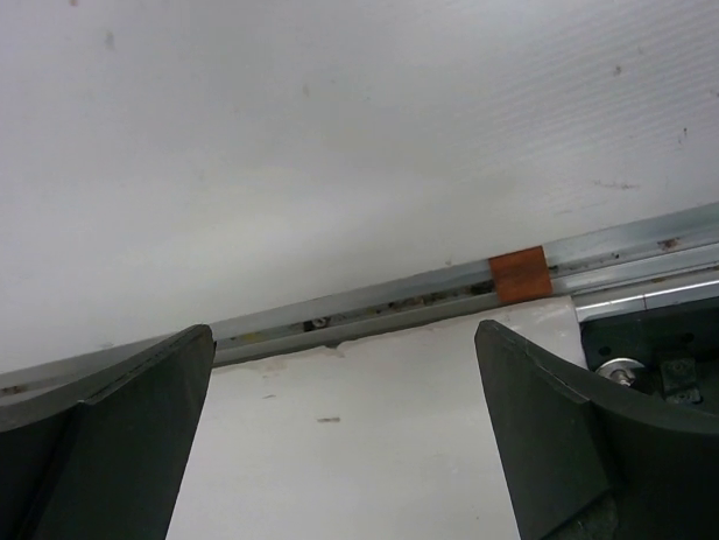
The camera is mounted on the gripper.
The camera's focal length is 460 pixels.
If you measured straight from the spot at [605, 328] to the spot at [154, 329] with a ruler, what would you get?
30.2 cm
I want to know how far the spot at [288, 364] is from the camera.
31.6 cm
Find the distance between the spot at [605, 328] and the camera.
26.0 cm
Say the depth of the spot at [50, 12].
26.3 cm
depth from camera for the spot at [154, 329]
33.8 cm
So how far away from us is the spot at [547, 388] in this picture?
9.3 cm
